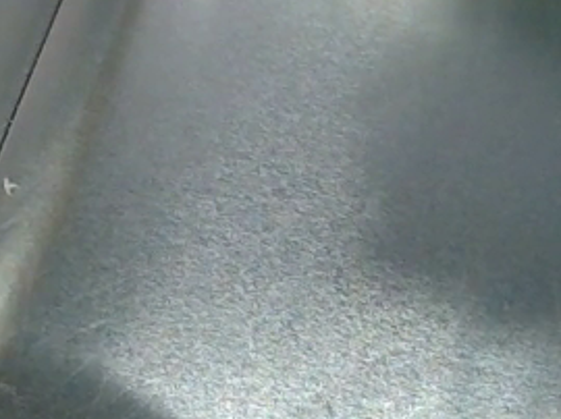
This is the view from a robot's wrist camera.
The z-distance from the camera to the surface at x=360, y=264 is 7.4 in.
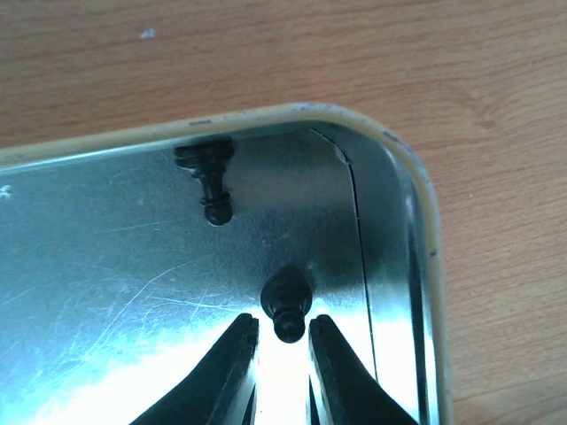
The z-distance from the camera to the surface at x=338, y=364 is 2.5 in.
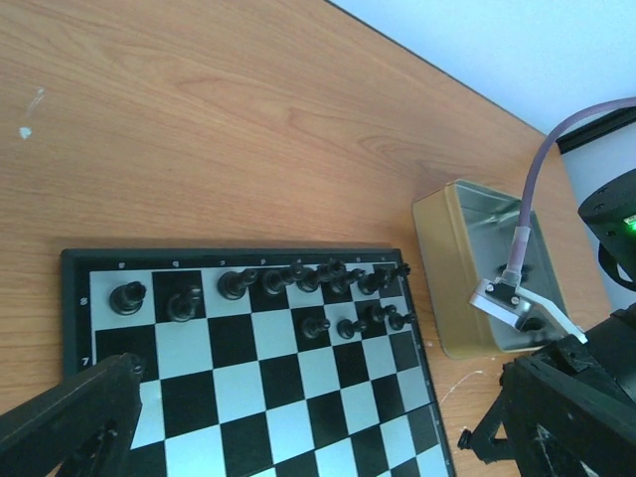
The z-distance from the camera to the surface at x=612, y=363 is 9.4 in.
